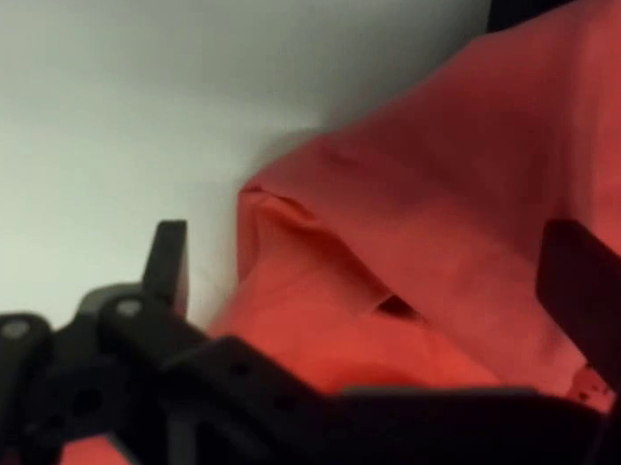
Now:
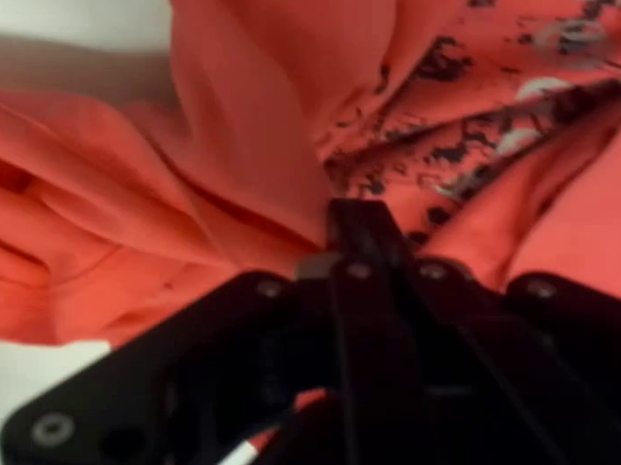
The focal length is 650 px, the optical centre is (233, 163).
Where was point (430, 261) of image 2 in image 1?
on the gripper
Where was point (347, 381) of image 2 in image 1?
on the gripper
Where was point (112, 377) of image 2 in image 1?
on the gripper
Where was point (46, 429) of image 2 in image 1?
on the gripper
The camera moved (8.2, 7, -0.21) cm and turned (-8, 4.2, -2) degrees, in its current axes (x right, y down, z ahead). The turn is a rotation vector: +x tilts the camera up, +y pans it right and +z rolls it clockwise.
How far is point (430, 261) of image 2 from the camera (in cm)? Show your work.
In image 1: it moves with the camera, so can't triangulate
Depth by eye ≈ 13.0 cm
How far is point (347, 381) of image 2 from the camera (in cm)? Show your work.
In image 1: it moves with the camera, so can't triangulate
Depth by eye ≈ 8.9 cm
